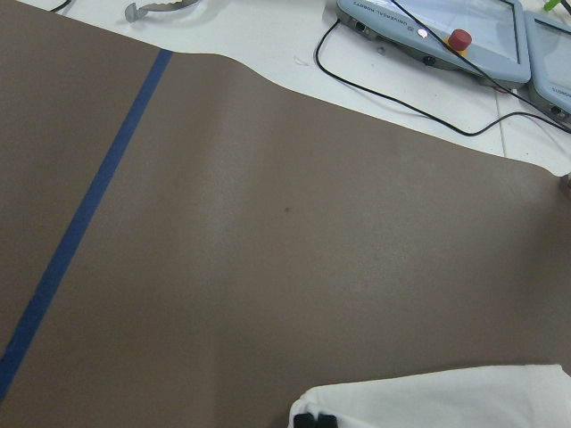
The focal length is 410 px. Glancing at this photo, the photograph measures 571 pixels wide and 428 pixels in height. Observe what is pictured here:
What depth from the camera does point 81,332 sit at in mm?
218

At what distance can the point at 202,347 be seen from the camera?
230mm

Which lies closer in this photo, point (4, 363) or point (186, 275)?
point (4, 363)

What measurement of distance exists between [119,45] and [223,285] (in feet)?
0.692

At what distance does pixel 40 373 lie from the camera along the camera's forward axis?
204 millimetres

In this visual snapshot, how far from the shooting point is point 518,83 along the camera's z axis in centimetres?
59.4

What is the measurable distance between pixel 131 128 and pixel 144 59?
71 mm

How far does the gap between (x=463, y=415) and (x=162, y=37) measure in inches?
19.00

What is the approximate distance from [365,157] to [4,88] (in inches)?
10.31

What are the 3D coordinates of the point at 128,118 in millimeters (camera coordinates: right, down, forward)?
(-110, -69, 292)

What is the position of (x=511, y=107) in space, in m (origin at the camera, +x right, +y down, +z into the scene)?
(0.325, -0.157, 0.597)

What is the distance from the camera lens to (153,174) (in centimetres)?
27.5

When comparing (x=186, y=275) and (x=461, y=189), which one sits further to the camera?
(x=461, y=189)

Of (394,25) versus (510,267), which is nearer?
(510,267)

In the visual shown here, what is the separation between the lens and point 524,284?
30.9cm

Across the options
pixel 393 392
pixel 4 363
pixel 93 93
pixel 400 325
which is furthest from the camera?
pixel 93 93

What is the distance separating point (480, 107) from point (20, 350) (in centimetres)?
59.2

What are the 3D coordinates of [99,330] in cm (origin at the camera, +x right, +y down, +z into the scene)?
(-9.9, 6.1, 22.0)

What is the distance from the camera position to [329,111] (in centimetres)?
34.8

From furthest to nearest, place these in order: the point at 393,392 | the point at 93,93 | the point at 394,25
the point at 394,25, the point at 93,93, the point at 393,392

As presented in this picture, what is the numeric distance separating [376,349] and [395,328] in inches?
0.79

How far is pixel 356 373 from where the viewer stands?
0.245 m

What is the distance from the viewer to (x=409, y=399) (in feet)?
0.804
